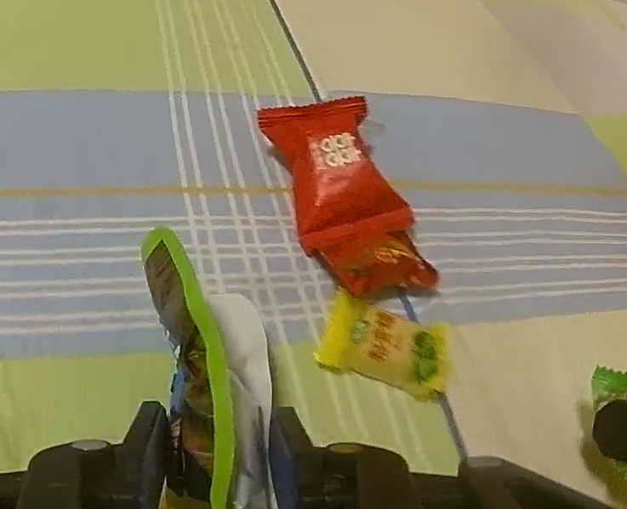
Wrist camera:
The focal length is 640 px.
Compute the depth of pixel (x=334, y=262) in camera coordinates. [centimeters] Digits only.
23.2

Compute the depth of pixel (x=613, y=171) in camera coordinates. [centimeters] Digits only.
34.2

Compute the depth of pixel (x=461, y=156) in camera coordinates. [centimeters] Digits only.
31.2

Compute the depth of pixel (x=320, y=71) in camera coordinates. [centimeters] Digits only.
33.7

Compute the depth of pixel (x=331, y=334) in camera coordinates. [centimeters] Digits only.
21.6

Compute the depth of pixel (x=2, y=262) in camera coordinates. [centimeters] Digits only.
20.6

